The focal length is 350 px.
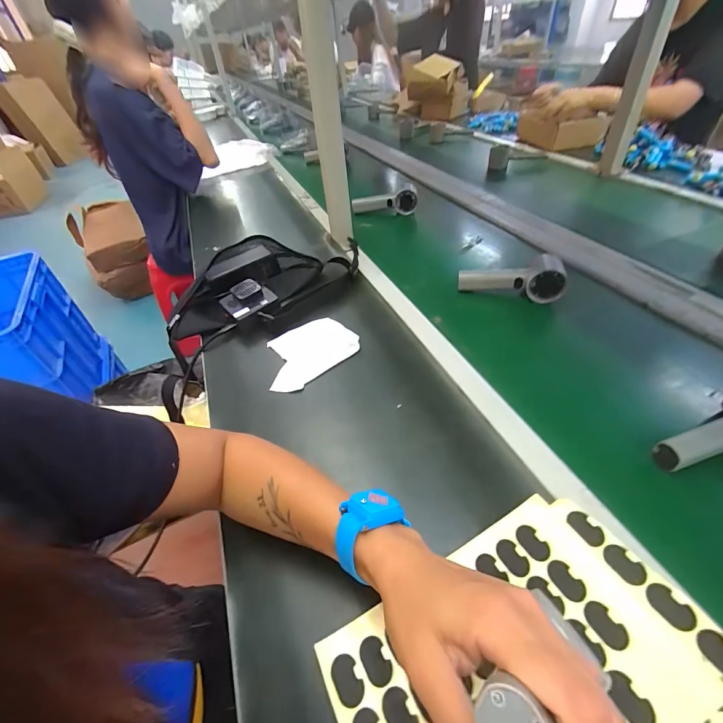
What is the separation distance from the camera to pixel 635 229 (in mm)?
849

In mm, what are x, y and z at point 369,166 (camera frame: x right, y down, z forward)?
(26, -673, 1201)

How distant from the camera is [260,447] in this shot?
316 millimetres

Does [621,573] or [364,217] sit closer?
[621,573]

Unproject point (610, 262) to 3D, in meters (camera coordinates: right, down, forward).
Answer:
(0.417, -0.166, 0.581)

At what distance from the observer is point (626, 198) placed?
85.3 centimetres

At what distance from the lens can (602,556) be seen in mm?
275

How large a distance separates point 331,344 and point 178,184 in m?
0.994

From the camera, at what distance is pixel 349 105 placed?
2043 millimetres

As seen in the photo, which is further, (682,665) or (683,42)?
(683,42)

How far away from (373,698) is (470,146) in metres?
1.369

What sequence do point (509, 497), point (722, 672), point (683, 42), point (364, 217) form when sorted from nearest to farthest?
point (722, 672) → point (509, 497) → point (364, 217) → point (683, 42)

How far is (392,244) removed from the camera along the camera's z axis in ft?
2.894

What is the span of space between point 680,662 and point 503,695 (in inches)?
8.12

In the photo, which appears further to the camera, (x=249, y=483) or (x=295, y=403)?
(x=295, y=403)

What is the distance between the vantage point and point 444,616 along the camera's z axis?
16.0 cm

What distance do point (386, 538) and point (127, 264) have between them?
2.211m

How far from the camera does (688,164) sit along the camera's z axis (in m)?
0.879

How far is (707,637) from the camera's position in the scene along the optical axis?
0.233 m

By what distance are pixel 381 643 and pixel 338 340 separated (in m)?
0.347

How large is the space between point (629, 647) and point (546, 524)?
0.086 metres

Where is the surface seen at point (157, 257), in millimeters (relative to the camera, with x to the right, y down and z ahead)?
(-824, -417, 1400)

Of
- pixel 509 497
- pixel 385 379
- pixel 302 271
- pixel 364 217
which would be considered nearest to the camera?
pixel 509 497
